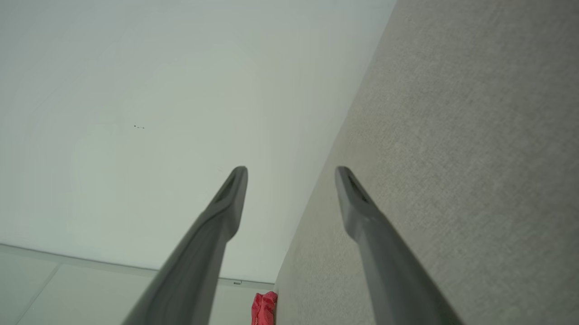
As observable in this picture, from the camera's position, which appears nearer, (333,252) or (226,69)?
(333,252)

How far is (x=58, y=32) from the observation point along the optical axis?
0.531 metres

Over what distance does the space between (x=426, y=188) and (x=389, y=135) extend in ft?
0.279

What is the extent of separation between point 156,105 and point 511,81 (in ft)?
2.401

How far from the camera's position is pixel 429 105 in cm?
20.5

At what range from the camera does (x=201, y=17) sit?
0.514 meters

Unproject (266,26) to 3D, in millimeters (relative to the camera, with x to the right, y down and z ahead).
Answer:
(-53, -319, 522)

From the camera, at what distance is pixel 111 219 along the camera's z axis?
89.1 centimetres

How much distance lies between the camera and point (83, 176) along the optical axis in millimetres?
777

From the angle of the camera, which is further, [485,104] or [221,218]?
[485,104]

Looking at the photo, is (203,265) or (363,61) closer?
(203,265)

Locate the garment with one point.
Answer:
(264, 307)

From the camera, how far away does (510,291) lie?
11.8 cm

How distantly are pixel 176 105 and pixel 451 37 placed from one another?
2.105 feet

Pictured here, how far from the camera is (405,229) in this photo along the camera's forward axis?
0.200 meters

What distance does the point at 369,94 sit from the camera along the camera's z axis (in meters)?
0.342

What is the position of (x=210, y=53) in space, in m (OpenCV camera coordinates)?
(-0.197, -0.272, 0.556)

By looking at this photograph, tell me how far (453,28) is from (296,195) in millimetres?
661
